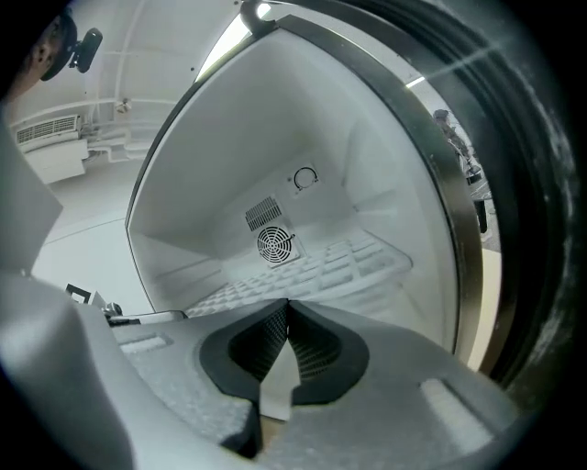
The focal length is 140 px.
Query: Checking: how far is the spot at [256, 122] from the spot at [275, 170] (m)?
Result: 0.134
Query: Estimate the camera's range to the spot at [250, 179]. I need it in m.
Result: 0.272
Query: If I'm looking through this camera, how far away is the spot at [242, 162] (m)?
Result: 0.210
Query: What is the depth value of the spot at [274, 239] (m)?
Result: 0.290
